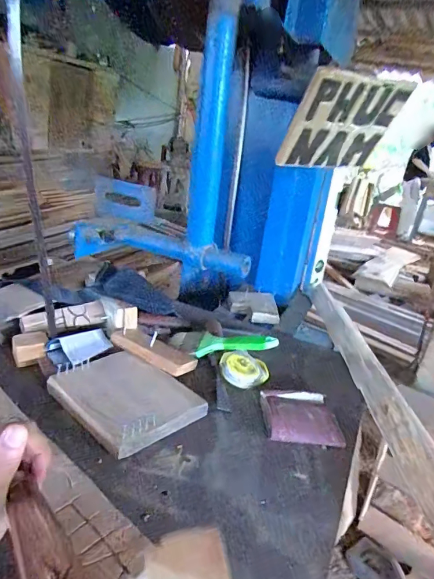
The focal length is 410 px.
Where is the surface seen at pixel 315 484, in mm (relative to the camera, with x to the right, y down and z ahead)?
(117, 232, 488)

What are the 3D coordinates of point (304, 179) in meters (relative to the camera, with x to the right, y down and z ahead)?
(0.197, -0.246, 0.918)

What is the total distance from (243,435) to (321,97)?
0.471 m

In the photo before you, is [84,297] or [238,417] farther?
[84,297]

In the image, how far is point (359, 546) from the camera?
3.932 ft

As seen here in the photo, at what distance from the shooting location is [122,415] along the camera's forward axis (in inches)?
20.52

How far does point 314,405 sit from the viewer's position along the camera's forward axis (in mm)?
611

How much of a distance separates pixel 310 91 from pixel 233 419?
46.2 cm

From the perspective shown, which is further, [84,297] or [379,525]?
[379,525]

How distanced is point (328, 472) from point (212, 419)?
0.537 feet

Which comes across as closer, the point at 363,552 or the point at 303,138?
the point at 303,138

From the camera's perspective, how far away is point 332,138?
2.042 feet

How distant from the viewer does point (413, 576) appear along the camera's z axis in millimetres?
1190

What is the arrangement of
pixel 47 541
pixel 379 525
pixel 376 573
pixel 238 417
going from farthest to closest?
1. pixel 379 525
2. pixel 376 573
3. pixel 238 417
4. pixel 47 541

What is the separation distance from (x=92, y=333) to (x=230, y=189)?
1.614 feet

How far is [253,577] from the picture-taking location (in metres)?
0.381

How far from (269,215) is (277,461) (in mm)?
606

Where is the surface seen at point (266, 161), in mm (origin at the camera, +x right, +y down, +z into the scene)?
(107, -280, 896)

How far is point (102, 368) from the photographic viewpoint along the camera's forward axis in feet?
2.001

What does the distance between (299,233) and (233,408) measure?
0.531 metres

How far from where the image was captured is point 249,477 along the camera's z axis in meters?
0.487

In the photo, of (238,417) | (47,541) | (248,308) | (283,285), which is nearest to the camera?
(47,541)

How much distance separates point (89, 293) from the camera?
70.1 cm
